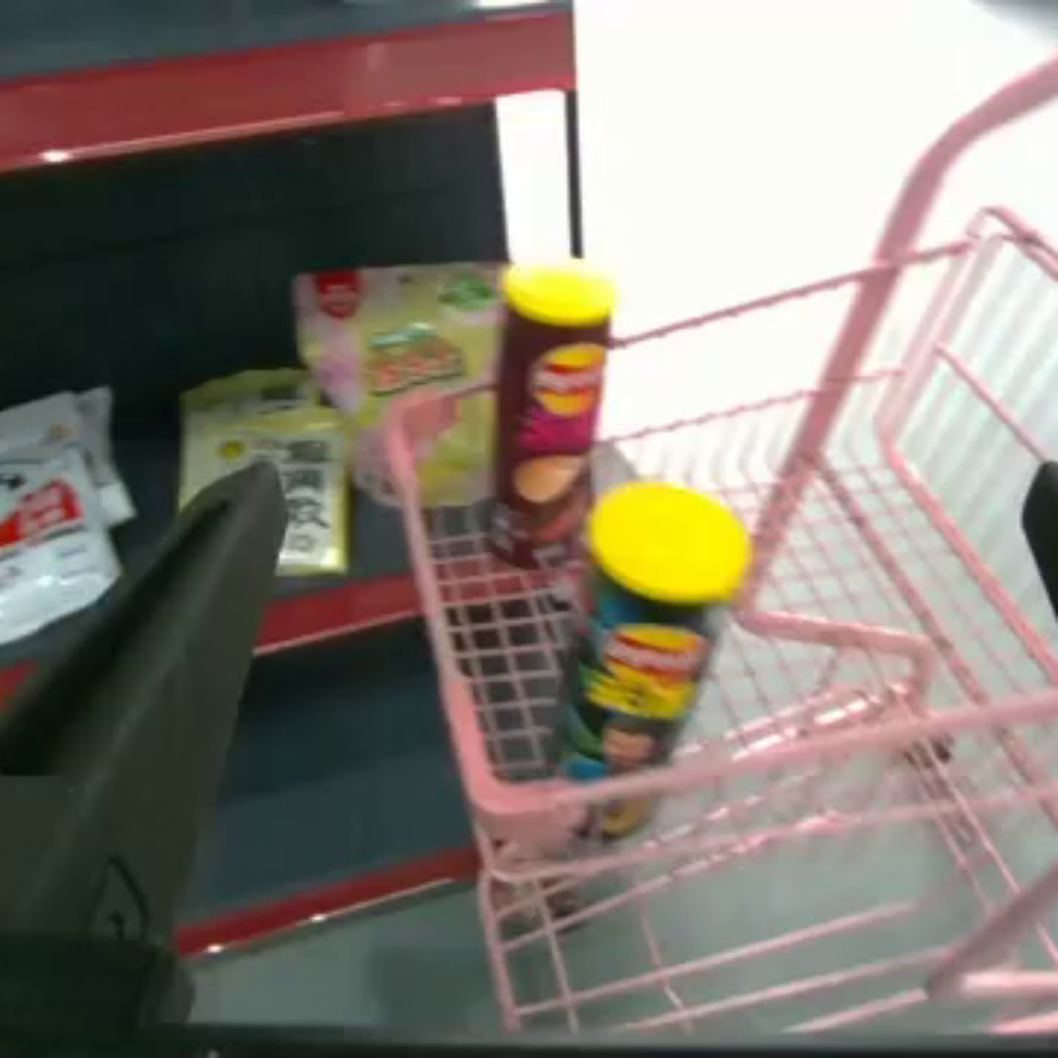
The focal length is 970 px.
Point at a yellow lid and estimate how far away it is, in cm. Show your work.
Location: (668, 533)
Opposite edges: (593, 518), (743, 568)
Span in the image = √((743 - 593)² + (568 - 518)²) = 158 px
Actual span ≈ 6.3 cm
Distance = focal length · actual span / span in the image = 970 · 6.3 / 158 = 38.7 cm
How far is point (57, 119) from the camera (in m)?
0.458
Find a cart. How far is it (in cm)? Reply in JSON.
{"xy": [836, 912], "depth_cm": 106.1}
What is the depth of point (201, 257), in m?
0.836
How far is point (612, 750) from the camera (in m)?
0.449
